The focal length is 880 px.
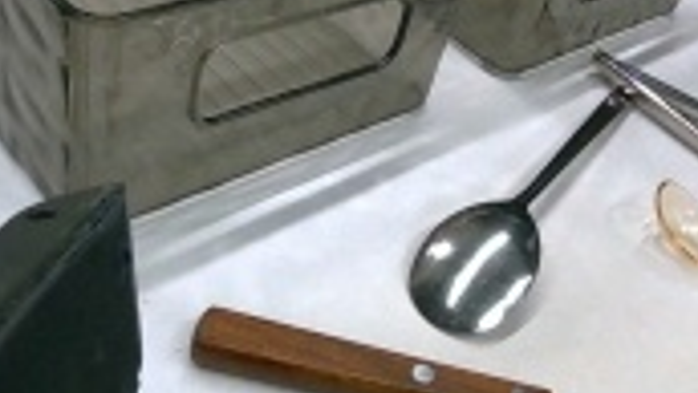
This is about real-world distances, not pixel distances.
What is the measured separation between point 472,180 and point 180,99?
0.390 ft

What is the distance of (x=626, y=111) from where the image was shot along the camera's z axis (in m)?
0.375

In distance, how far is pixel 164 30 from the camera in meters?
0.225

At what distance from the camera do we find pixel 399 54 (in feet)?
1.003

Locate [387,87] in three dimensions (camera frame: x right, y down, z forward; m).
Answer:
(0.014, -0.039, 0.316)

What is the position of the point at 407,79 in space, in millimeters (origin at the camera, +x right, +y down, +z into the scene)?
(22, -43, 322)

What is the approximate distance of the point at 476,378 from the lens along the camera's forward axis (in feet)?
0.786

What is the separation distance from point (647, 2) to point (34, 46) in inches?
11.71

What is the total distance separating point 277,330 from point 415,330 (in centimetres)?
4.5

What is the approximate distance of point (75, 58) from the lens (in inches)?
8.71

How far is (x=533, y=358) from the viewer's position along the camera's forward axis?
26.4cm

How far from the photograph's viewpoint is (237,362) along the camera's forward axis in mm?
234

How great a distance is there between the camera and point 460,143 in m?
0.335

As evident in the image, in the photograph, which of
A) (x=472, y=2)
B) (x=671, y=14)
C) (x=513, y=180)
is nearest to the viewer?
(x=513, y=180)

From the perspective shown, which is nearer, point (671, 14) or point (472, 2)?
point (472, 2)

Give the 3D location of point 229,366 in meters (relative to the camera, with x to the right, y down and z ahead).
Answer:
(-0.031, 0.045, 0.236)

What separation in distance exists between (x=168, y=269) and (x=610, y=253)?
15.1 cm

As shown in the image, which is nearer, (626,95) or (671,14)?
(626,95)

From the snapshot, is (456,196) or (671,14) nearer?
(456,196)

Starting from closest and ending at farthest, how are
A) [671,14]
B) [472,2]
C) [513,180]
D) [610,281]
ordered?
1. [610,281]
2. [513,180]
3. [472,2]
4. [671,14]

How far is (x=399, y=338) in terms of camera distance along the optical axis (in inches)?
10.21

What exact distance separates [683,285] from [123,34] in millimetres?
203

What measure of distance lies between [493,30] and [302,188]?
0.400ft
